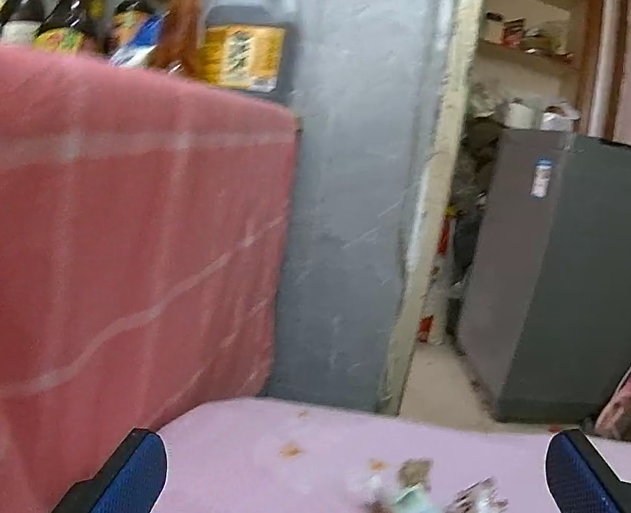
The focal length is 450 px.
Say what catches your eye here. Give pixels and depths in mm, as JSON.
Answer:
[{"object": "red checked cloth", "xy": [2, 264], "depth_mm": 129}, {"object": "small green-and-white scrap", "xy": [408, 508], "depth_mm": 256}]

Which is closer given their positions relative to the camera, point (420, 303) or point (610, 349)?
point (420, 303)

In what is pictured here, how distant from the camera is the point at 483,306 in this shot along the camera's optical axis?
1.39 metres

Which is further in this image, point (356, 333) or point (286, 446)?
point (356, 333)

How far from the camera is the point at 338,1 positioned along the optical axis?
0.63m

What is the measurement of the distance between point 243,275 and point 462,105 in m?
0.44

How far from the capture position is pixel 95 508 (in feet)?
0.23

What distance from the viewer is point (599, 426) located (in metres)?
1.09

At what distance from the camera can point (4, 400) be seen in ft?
0.47

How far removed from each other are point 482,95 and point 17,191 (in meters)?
1.92

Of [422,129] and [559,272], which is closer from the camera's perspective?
[422,129]

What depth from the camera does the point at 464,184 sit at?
1.63m

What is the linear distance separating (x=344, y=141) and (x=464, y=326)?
3.448 feet

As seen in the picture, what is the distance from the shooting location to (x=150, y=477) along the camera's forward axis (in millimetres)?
97

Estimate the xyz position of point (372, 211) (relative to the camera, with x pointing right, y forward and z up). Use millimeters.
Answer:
(90, 714, 73)

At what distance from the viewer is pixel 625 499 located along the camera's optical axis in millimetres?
64

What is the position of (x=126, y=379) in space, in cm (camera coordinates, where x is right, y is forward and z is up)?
(-12.3, 26.4, -7.5)

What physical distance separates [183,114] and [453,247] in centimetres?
152.0
